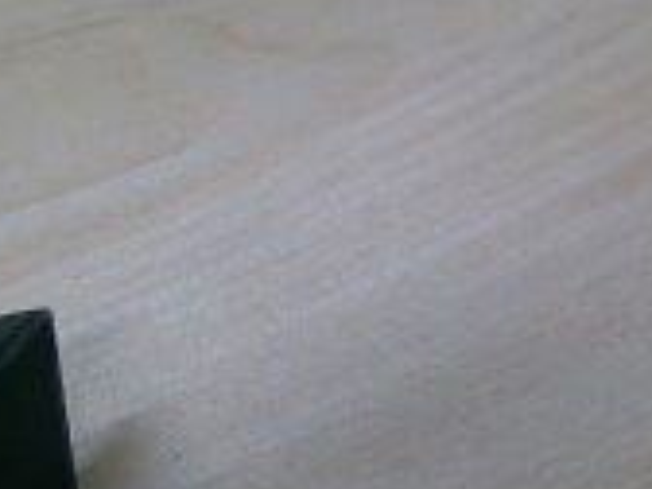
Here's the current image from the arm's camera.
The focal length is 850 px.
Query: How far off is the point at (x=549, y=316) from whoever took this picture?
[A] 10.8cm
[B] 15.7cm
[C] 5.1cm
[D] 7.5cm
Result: [A]
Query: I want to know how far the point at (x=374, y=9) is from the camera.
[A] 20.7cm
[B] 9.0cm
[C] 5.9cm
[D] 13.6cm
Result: [D]
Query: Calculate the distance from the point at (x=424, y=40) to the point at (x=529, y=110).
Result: 2.0cm.
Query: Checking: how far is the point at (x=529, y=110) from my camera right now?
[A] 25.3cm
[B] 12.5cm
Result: [B]
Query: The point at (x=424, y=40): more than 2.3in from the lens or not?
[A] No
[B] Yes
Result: [B]
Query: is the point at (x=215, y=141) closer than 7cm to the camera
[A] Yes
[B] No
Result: [B]
